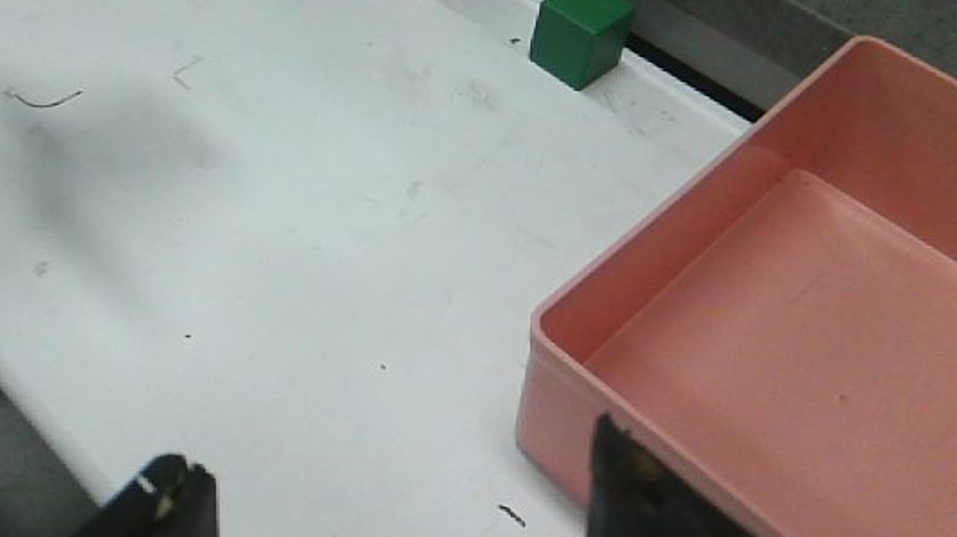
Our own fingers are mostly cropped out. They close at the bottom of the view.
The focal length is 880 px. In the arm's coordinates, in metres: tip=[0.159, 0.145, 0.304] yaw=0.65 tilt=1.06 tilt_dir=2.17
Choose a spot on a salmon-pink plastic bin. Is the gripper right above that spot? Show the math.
Salmon-pink plastic bin: pixel (765, 329)
Going straight down, the gripper lands: below the picture
Error right in the picture ≈ 0.236 m
Error up in the picture ≈ 0.245 m
Picture right, in the arm's axes = (cos(yaw), sin(yaw)) = (cos(0.65), sin(0.65)) = (0.796, 0.605)
Picture up, in the arm's axes = (-sin(yaw), cos(yaw)) = (-0.605, 0.796)
Move = error right · picture right + error up · picture up = 0.236 · (0.796, 0.605) + 0.245 · (-0.605, 0.796) = (0.040, 0.338) m
New position = tip + move = (0.159, 0.145) + (0.040, 0.338) = (0.199, 0.483) m
Distance to move = √(0.040² + 0.338²) = 0.340 m
Lined up (within 0.02 m)? 0.340 ≥ 0.02, so no
